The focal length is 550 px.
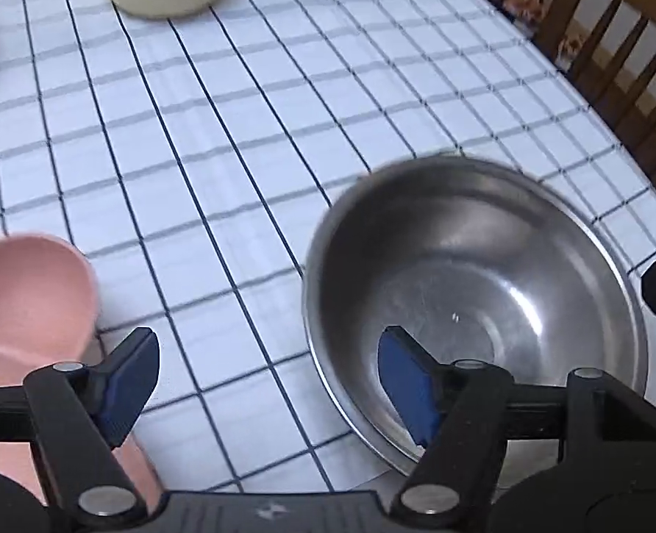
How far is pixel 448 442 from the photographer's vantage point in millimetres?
78

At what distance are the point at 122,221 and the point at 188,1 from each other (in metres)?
0.201

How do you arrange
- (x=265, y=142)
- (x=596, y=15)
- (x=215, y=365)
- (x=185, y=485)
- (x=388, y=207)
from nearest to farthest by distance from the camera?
(x=185, y=485) → (x=215, y=365) → (x=388, y=207) → (x=265, y=142) → (x=596, y=15)

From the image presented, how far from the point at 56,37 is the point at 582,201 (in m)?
0.422

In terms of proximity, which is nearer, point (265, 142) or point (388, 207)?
point (388, 207)

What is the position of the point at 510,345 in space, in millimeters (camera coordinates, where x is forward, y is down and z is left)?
(302, 47, -105)

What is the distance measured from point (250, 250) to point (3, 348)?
0.474 ft

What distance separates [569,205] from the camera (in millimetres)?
297

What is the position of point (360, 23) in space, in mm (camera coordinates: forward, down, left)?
(437, -205, -31)

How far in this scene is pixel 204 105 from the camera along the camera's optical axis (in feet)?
1.160

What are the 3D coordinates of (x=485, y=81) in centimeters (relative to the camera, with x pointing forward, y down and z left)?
(43.0, -15.1, -13.4)

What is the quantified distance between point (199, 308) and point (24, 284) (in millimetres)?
92

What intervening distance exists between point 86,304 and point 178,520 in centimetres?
17.6

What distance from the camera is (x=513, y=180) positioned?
0.990 feet

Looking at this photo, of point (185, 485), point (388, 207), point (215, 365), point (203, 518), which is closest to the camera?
point (203, 518)

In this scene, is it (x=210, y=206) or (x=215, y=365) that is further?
(x=210, y=206)

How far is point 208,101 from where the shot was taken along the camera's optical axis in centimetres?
35.6

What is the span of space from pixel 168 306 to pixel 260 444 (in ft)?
0.282

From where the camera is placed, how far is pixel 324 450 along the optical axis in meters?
0.256

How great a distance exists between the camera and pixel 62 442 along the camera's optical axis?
72 millimetres

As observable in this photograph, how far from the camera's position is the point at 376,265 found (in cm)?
29.3

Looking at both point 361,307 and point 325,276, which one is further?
point 361,307

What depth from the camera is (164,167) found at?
0.321m
